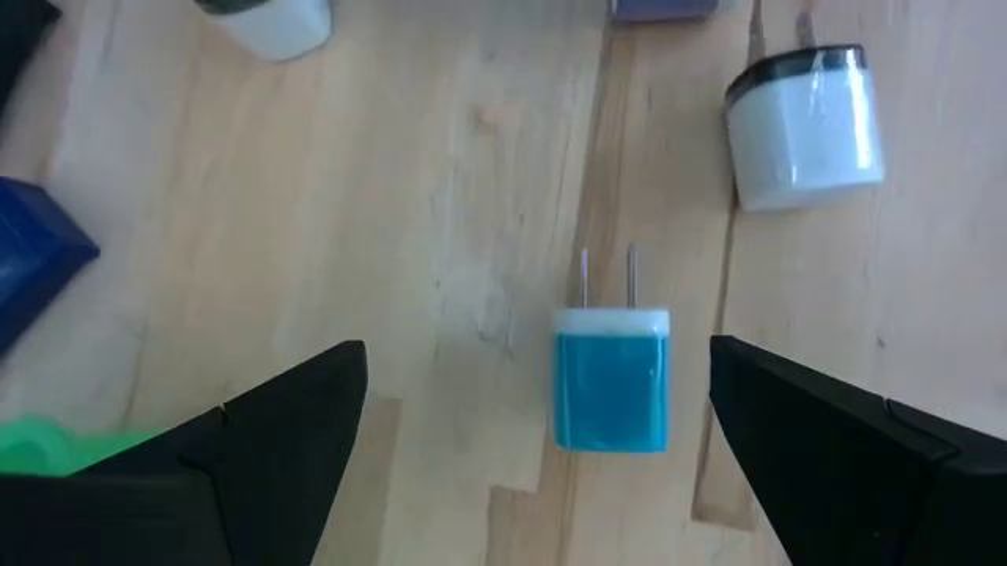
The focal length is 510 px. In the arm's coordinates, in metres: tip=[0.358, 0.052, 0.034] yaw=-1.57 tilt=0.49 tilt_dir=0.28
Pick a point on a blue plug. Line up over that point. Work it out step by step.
Blue plug: pixel (612, 382)
Where the gripper would land: (555, 360)
Gap right in the image ≈ 0.014 m
Gap up in the image ≈ -0.006 m
Image right, in the arm's axes = (cos(yaw), sin(yaw)) = (cos(-1.57), sin(-1.57)) = (0.001, -1.000)
Image up, in the arm's axes = (-sin(yaw), cos(yaw)) = (1.000, 0.001)
Move = gap right × image right + gap up × image up = 0.014 × (0.001, -1.000) + (-0.006) × (1.000, 0.001) = (-0.006, -0.014) m
New position = tip + move = (0.358, 0.052) + (-0.006, -0.014) = (0.352, 0.038) m
Length of the move = √((-0.006)² + (-0.014)²) = 0.015 m
Already lined up (within 0.02 m)? 0.015 < 0.02, so yes
